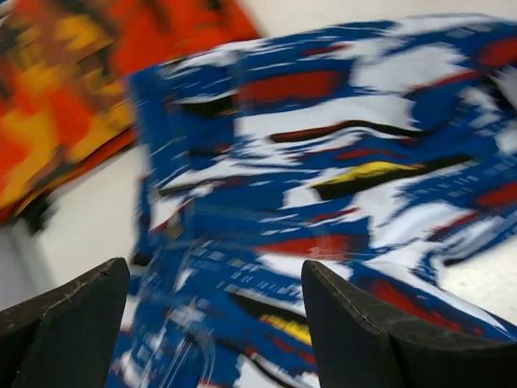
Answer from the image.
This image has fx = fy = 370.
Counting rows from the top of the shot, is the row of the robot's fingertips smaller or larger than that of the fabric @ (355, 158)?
The row number is larger for the robot's fingertips.
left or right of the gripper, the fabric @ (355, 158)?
It's right for the fabric @ (355, 158).
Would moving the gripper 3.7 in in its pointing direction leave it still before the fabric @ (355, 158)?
Yep
